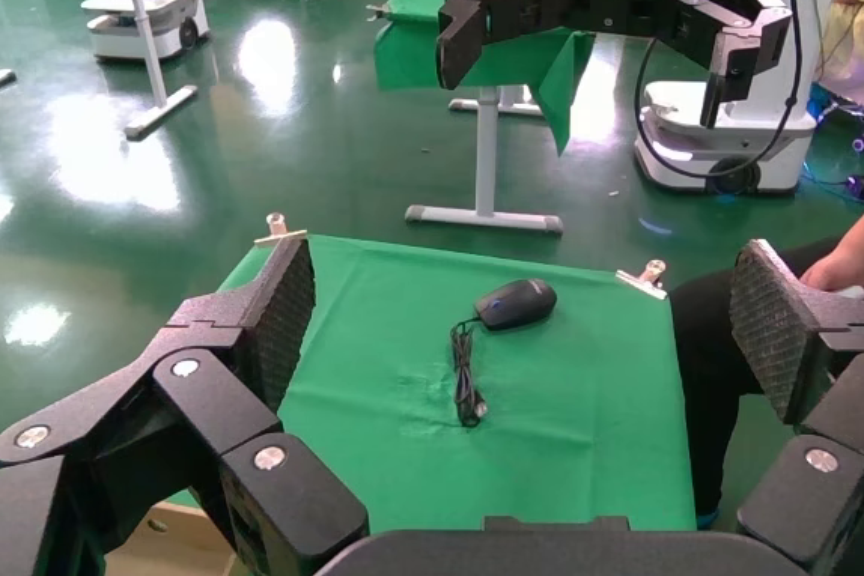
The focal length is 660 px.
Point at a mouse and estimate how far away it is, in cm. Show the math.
Position in the image: (520, 304)
Endpoints: (479, 318), (553, 291)
Apparent span = sqrt((553 - 479)**2 + (318 - 291)**2) = 79 px
Actual span ~ 10.3 cm
Depth = focal length * actual span / apparent span = 660 * 10.3 / 79 = 86.1 cm
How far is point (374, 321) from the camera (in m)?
0.839
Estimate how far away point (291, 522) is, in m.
0.076
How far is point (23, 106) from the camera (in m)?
3.035
